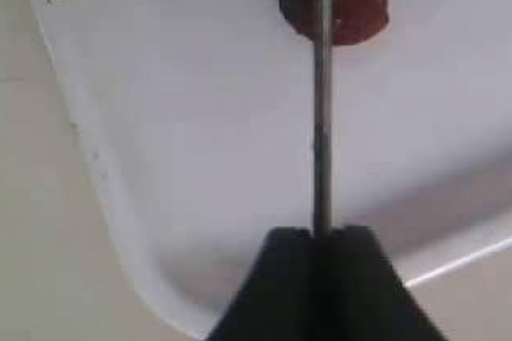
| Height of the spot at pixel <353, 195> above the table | 0 cm |
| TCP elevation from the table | 6 cm |
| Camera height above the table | 19 cm |
